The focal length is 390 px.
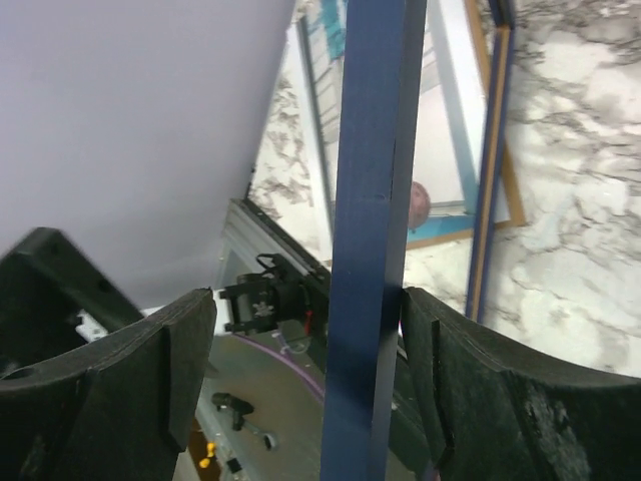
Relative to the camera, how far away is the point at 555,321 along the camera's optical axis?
0.38 meters

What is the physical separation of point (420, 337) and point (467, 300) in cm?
34.1

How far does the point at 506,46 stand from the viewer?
40.1cm

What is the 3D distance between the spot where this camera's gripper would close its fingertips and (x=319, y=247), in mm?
482

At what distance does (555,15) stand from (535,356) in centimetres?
41.6

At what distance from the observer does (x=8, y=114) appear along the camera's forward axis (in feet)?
1.76

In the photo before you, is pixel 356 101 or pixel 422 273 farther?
pixel 422 273

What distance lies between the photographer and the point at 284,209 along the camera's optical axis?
700 millimetres

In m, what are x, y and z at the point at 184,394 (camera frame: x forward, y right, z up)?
(0.115, -0.041, -0.044)

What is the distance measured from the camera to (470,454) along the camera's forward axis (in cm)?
8.2

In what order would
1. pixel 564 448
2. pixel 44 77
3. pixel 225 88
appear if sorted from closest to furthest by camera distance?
pixel 564 448 < pixel 44 77 < pixel 225 88

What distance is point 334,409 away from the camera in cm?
14.0

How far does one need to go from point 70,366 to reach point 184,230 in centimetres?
76.4

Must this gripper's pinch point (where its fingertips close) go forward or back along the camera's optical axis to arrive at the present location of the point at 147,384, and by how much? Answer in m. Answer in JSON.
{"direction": "back", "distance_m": 0.058}

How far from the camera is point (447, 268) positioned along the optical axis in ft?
1.53

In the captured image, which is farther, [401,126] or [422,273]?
[422,273]

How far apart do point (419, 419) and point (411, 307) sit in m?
0.44

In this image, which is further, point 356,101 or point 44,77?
point 44,77

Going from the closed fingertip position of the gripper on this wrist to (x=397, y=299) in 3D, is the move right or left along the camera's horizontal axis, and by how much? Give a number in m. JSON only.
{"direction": "right", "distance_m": 0.032}

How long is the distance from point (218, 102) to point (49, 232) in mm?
554

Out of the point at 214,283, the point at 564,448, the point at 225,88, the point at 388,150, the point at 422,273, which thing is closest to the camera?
the point at 564,448

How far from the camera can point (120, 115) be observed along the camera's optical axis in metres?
0.62

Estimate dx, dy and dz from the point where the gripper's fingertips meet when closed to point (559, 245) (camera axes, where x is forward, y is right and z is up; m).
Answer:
(0.227, 0.234, 0.017)

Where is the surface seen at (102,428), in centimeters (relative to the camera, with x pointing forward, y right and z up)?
(7.3, -4.1, -3.5)

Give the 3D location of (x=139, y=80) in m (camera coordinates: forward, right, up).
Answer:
(0.611, -0.288, 0.254)

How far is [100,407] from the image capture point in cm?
7.2

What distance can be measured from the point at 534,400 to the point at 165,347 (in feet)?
0.28
